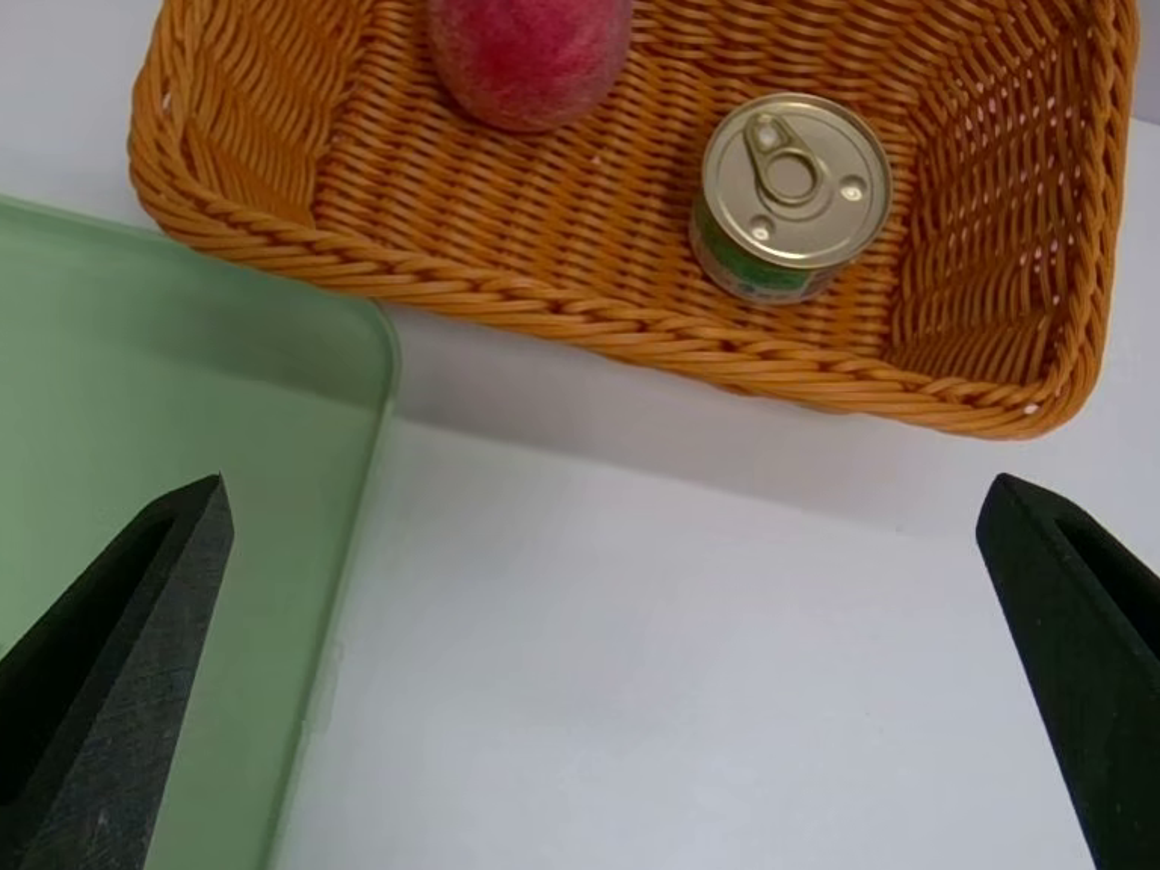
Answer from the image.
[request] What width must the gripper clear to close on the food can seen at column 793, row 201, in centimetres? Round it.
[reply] 6 cm.
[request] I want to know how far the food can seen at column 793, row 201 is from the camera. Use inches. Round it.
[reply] 13 in.
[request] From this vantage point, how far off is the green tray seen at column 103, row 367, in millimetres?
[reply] 349 mm.
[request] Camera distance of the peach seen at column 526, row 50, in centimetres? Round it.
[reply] 31 cm.
